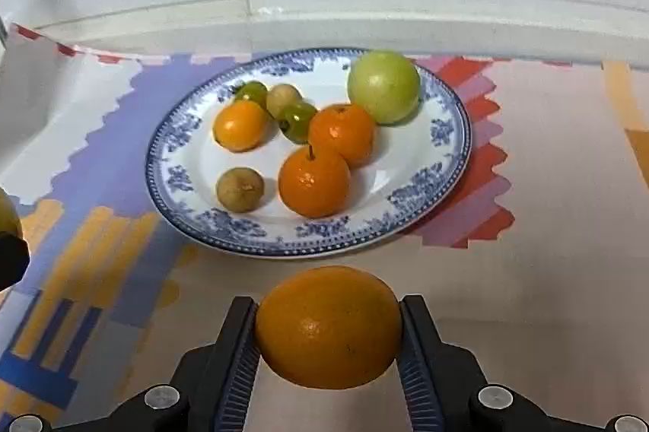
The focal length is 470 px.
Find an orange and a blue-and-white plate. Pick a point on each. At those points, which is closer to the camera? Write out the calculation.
Orange: at (326, 326), depth ≈ 9.8 cm
Blue-and-white plate: at (419, 162), depth ≈ 28.0 cm
Depths: 9.8 < 28.0
Answer: orange
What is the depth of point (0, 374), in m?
0.20
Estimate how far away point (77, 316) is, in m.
0.23
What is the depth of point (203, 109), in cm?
34.8
